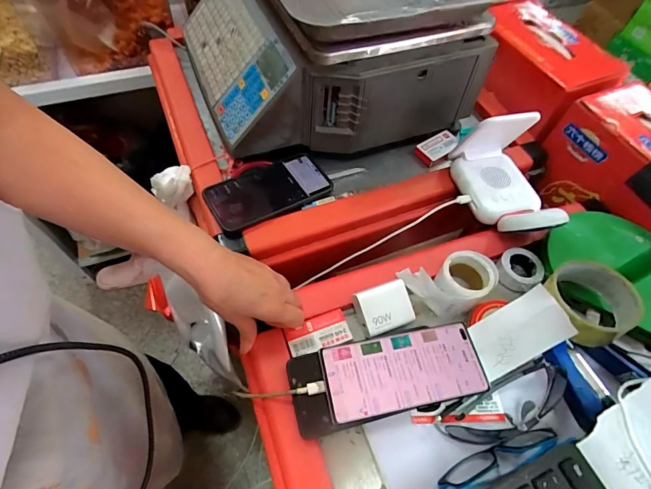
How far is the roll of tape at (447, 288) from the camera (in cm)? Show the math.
Edges: (411, 292), (494, 264)
Real size across the line of sight ~ 10.1 cm
Size in pixels = sqrt((494 - 411)**2 + (292 - 264)**2) = 88 px
Focal length ~ 370 px
Distance from the camera = focal length * real size / size in pixels = 370 * 10.1 / 88 = 42.5 cm
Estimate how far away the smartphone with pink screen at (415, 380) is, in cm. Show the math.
Edges: (327, 387), (478, 357)
Real size across the line of sight ~ 15.1 cm
Size in pixels = sqrt((478 - 327)**2 + (387 - 357)**2) = 154 px
Distance from the camera = focal length * real size / size in pixels = 370 * 15.1 / 154 = 36.3 cm
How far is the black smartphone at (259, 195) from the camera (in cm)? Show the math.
Edges: (211, 215), (321, 170)
Real size across the line of sight ~ 15.4 cm
Size in pixels = sqrt((321 - 211)**2 + (215 - 170)**2) = 119 px
Distance from the camera = focal length * real size / size in pixels = 370 * 15.4 / 119 = 47.9 cm
